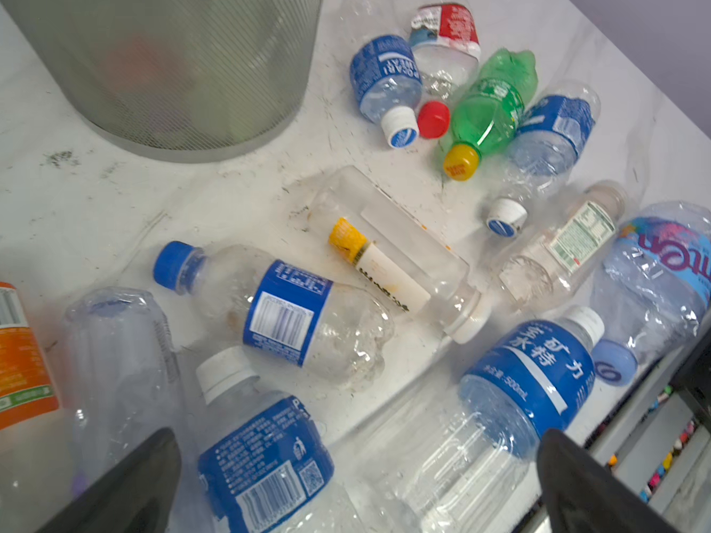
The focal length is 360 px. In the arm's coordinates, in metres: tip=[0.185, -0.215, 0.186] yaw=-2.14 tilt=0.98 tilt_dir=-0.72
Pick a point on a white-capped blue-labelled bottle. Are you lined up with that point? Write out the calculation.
White-capped blue-labelled bottle: at (262, 463)
Spot straight below the gripper: (316, 451)
Gap right in the image ≈ -0.028 m
Gap up in the image ≈ -0.005 m
Image right, in the arm's axes = (cos(yaw), sin(yaw)) = (cos(-2.14), sin(-2.14)) = (-0.539, -0.842)
Image up, in the arm's axes = (-sin(yaw), cos(yaw)) = (0.842, -0.539)
Move = gap right · image right + gap up · image up = -0.028 · (-0.539, -0.842) + (-0.005) · (0.842, -0.539) = (0.011, 0.026) m
New position = tip + move = (0.185, -0.215) + (0.011, 0.026) = (0.196, -0.189) m
Distance to move = √(0.011² + 0.026²) = 0.028 m
Lined up (within 0.02 m)? 0.028 ≥ 0.02, so no
